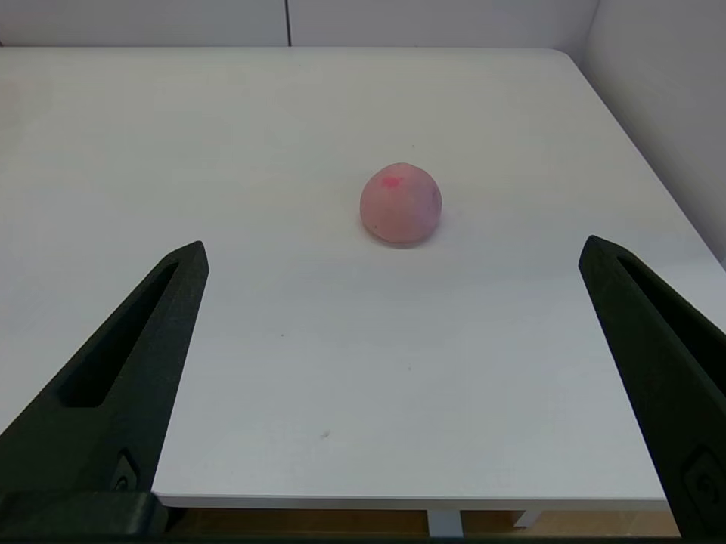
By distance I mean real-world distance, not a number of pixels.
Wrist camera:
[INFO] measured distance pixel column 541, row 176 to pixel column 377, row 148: 15.7 centimeters
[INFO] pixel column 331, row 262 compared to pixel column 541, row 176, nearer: Pixel column 331, row 262
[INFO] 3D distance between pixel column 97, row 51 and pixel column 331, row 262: 53.4 centimeters
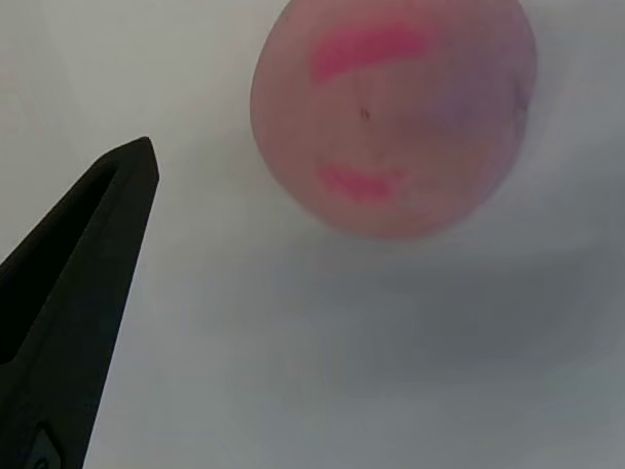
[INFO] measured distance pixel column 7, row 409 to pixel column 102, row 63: 14.6 centimeters
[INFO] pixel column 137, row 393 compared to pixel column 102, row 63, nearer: Pixel column 102, row 63
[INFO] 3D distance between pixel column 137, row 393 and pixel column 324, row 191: 9.5 centimeters
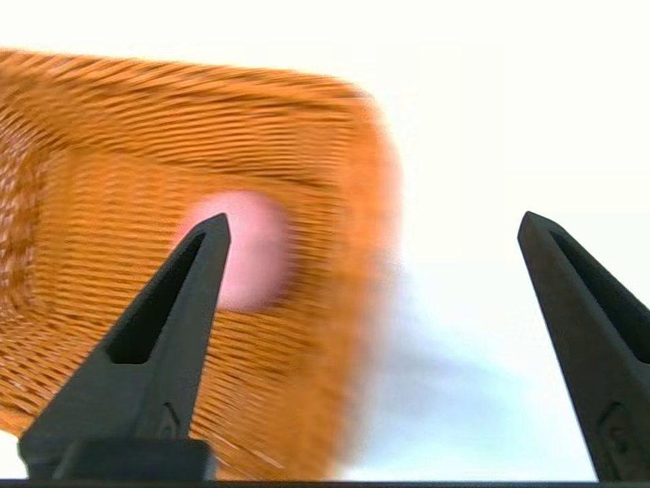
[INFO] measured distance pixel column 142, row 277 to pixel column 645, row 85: 33.8 centimeters
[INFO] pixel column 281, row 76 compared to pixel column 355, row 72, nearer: Pixel column 281, row 76
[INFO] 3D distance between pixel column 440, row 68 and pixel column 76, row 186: 26.7 centimeters
